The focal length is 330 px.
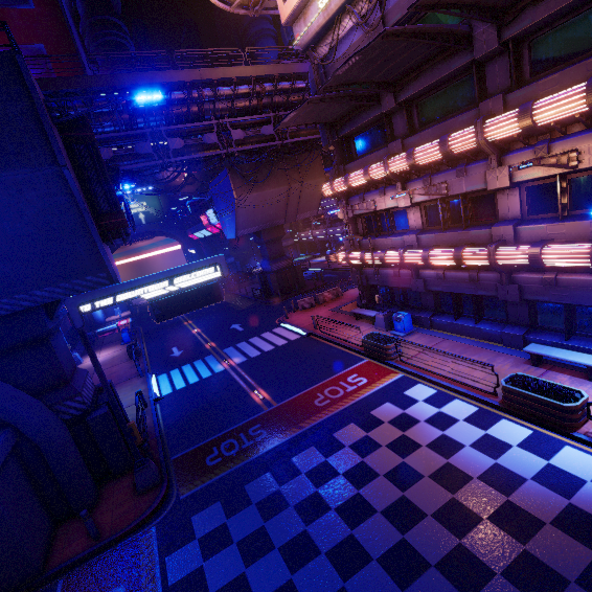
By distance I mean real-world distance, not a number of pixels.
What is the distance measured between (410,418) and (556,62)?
512 inches

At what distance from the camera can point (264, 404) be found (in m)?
16.0

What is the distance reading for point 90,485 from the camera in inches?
464

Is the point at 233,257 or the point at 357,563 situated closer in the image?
the point at 357,563

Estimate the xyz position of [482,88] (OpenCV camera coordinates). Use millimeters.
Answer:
(7231, -8007, 13248)

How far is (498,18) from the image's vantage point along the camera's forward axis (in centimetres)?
1172

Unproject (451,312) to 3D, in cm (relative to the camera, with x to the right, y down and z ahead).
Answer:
(844, 91, 1815)

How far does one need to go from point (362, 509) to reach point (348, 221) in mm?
17040

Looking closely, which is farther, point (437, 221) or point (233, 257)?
point (233, 257)

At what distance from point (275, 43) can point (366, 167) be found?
186ft

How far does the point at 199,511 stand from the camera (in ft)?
34.4

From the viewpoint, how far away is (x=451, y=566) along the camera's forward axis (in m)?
7.19

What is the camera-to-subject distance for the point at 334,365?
1805 centimetres

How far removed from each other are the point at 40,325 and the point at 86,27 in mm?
57971

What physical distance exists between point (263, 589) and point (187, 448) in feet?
24.3

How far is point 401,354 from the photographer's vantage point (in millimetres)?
16699

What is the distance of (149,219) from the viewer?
2227 inches

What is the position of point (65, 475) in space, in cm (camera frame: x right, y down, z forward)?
(-778, 607, 1109)

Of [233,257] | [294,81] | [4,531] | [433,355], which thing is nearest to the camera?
[4,531]

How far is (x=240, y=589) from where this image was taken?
25.7 feet

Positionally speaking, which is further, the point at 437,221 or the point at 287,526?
the point at 437,221

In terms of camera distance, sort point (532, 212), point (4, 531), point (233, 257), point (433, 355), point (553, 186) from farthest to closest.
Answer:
point (233, 257), point (433, 355), point (532, 212), point (553, 186), point (4, 531)

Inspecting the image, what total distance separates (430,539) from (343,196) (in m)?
18.5
